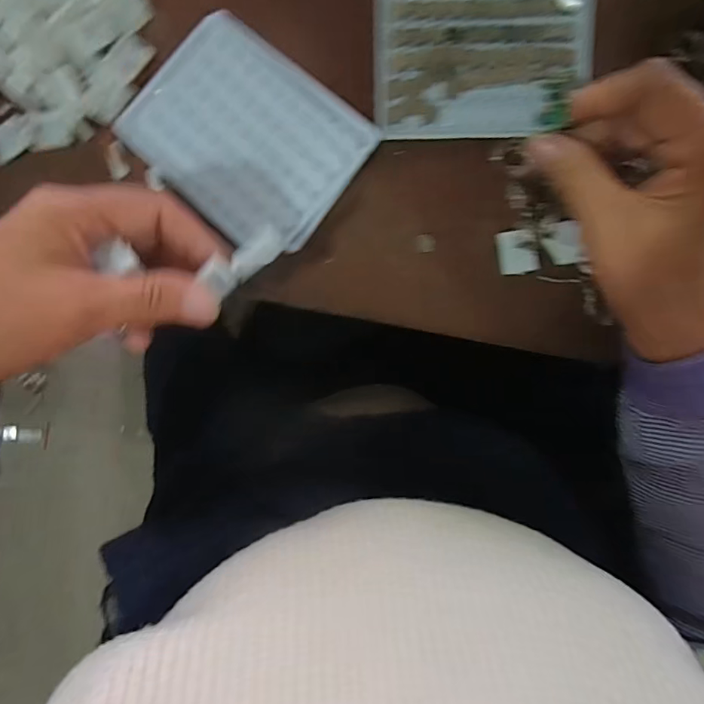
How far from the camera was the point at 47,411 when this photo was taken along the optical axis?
1.09 m

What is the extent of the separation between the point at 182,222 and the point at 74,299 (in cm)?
6.3

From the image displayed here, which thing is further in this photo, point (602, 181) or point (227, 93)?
point (227, 93)

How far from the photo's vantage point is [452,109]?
30.4cm

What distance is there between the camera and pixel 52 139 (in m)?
0.30

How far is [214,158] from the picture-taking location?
0.29 metres

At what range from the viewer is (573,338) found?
29.9cm

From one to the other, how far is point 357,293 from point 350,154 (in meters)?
0.09

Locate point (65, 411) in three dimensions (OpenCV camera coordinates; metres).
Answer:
(-0.689, 0.141, 1.085)

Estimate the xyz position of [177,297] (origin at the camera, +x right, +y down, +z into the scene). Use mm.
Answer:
(-82, -26, 215)

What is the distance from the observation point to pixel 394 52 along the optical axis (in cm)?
29.8

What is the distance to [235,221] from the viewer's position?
29.8 centimetres

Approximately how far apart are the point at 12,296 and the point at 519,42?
0.32 meters

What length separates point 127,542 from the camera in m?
0.22

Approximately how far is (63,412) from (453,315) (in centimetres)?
109.5

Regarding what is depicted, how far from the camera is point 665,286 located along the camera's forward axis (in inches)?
8.52

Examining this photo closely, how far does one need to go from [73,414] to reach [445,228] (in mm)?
1090

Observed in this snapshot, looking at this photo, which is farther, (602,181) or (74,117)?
(74,117)

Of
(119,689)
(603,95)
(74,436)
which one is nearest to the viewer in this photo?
(119,689)

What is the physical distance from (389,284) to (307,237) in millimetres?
63

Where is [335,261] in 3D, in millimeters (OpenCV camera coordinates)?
(-11, -61, 309)

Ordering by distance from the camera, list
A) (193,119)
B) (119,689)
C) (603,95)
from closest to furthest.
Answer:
1. (119,689)
2. (603,95)
3. (193,119)
